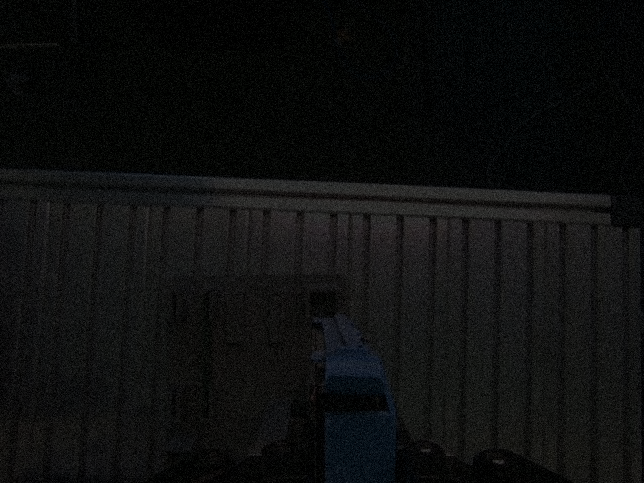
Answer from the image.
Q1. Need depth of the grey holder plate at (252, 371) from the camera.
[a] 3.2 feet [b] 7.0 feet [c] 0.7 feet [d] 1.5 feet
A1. [d] 1.5 feet

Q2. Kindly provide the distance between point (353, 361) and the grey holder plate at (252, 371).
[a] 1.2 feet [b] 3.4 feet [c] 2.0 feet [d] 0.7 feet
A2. [a] 1.2 feet

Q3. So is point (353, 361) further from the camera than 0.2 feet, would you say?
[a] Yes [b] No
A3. [a] Yes

